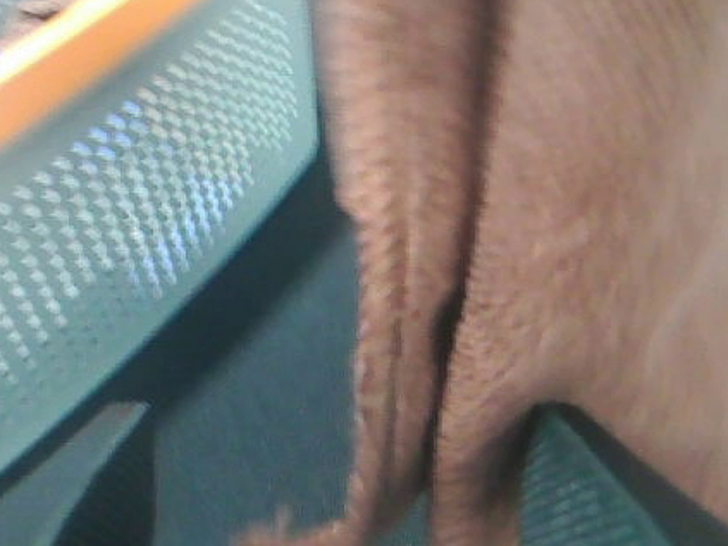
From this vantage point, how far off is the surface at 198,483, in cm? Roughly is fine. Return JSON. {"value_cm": 40}
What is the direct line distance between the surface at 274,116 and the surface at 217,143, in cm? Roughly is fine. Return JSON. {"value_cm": 5}
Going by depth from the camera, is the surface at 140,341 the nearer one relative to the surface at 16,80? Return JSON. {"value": false}
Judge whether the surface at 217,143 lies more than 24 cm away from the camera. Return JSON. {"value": true}
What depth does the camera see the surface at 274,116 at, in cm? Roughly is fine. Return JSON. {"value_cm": 48}
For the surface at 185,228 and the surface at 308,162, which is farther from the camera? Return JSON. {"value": "surface at 308,162"}
